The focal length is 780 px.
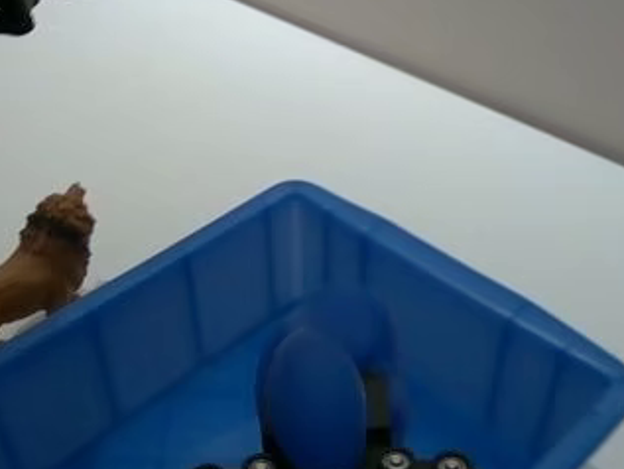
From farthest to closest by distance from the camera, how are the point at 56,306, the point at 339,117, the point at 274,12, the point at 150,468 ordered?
the point at 274,12
the point at 339,117
the point at 56,306
the point at 150,468

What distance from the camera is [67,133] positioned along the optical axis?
1.743 feet

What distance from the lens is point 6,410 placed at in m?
0.291

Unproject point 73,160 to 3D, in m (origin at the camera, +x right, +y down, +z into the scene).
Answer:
(-0.157, -0.049, 0.508)

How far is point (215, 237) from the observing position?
33.5 centimetres

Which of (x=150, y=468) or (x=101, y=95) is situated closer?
(x=150, y=468)

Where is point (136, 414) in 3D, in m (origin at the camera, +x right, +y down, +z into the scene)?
(-0.077, 0.079, 0.344)

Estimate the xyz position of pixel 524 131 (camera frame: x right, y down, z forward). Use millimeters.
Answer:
(143, -70, 523)

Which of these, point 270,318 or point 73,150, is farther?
point 73,150

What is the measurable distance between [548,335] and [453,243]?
0.157 meters

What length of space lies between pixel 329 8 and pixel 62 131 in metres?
0.235

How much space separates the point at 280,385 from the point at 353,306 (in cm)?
2.7

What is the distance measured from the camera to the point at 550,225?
452 millimetres

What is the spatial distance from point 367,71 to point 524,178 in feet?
0.530

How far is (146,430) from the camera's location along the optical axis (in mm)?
340

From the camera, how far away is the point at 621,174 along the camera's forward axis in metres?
0.485

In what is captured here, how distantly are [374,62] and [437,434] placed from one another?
0.336 meters

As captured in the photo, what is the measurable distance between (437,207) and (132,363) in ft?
0.702

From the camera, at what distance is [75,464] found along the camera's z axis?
1.070 feet

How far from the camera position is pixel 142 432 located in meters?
0.339

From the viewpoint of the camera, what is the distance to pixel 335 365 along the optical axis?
16.2cm

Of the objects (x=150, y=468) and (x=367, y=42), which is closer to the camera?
(x=150, y=468)

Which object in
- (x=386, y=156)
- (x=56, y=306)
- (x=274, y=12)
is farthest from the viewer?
(x=274, y=12)
